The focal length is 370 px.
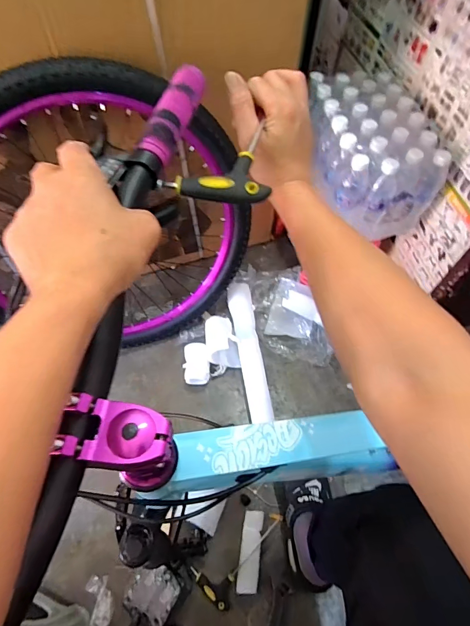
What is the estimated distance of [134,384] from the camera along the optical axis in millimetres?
1005

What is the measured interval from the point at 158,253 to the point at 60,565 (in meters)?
0.786

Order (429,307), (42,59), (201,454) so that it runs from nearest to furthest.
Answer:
1. (429,307)
2. (201,454)
3. (42,59)

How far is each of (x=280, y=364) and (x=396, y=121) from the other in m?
0.646

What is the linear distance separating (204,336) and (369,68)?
874mm

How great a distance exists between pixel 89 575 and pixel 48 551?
0.705 metres

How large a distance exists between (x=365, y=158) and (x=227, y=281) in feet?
1.424

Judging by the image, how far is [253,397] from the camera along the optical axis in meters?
0.946

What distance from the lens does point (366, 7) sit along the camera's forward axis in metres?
0.986

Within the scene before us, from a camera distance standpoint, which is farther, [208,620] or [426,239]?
[426,239]

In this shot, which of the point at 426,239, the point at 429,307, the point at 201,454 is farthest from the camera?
the point at 426,239

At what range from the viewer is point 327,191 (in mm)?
847

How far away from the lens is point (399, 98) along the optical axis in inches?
33.17

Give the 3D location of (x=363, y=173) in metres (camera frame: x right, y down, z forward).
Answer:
(0.264, -0.287, 0.769)

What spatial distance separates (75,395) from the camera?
24.8 cm

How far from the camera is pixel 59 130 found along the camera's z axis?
2.217 feet

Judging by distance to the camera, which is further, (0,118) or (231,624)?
(231,624)

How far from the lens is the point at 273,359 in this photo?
1035mm

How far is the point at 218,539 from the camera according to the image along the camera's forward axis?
0.809m

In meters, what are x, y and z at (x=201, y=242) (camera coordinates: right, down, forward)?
(-0.100, -0.210, 1.112)

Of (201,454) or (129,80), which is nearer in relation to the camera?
(201,454)

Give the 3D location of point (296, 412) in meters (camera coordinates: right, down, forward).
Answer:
(0.157, 0.255, 0.958)

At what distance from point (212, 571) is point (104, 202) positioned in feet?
2.638
